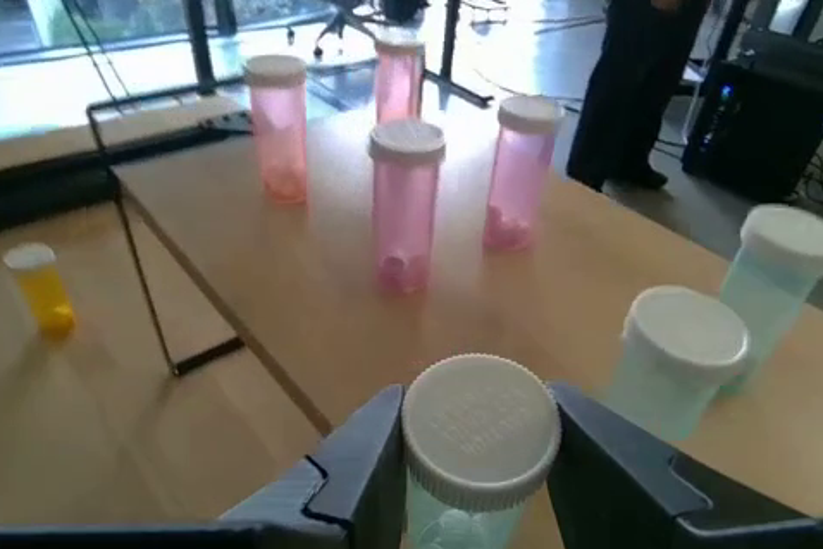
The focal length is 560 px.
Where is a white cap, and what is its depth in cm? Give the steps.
Pixel: (479, 410)
Opposite edges: (403, 432), (560, 432)
Apparent span = 560 - 403 = 157 px
True span ~ 2.5 cm
Depth = focal length * true span / apparent span = 560 * 2.5 / 157 = 8.9 cm
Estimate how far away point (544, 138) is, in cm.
21.7
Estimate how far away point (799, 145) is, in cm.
222.7
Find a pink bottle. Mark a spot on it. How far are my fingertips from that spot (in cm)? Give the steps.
Where the fingertips would meet: pixel (482, 405), depth ~ 10.9 cm
Pink bottle: pixel (529, 114), depth ~ 21.3 cm
Forward = object depth - fingertip depth = 21.3 - 10.9 = 10.4 cm
Right of the fingertips ~ 2.8 cm
Down from the fingertips ~ -9.3 cm
Distance = sqrt(forward**2 + right**2 + down**2) = sqrt(10.4**2 + 2.8**2 + (-9.3)**2) = 14.2 cm
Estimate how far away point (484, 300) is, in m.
0.225
